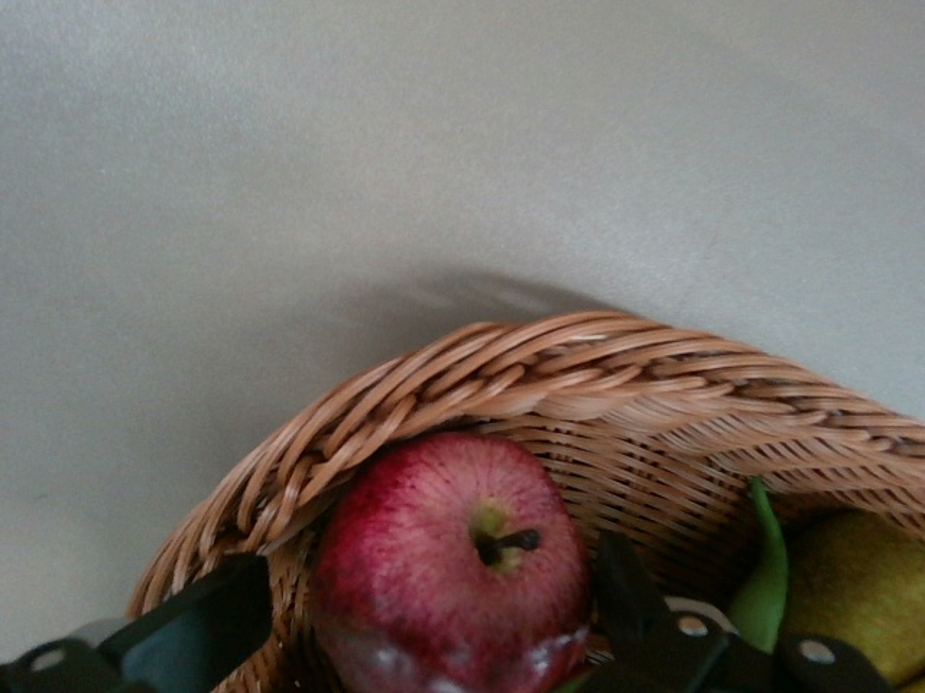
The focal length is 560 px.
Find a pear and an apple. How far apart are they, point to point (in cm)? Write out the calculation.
Pear: pixel (867, 579), depth ≈ 16.6 cm
Apple: pixel (450, 563), depth ≈ 12.5 cm
Offset across the image ≈ 12.6 cm
Depth offset = 16.6 − 12.5 = 4.1 cm
Distance = √(offset across the image² + depth offset²) = √(12.6² + 4.1²) = 13.3 cm
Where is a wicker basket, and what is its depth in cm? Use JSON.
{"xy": [578, 368], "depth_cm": 13.4}
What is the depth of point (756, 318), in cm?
19.7
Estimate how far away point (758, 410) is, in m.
0.143
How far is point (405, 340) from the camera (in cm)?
18.5
